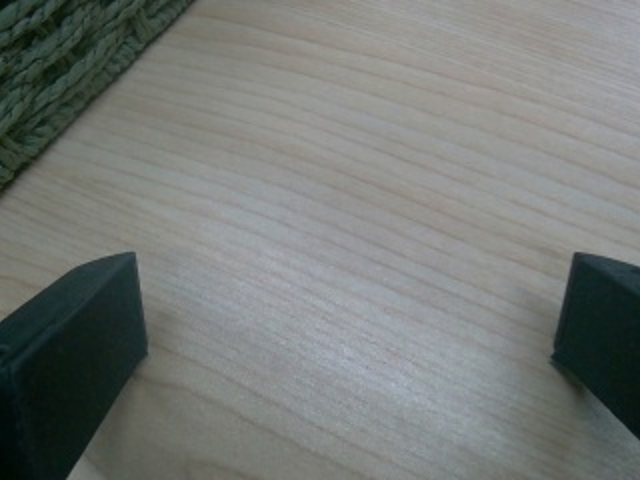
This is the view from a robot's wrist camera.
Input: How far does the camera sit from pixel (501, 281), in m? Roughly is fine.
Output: The camera is 0.10 metres from pixel (501, 281).
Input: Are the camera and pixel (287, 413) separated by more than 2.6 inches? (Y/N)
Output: Y
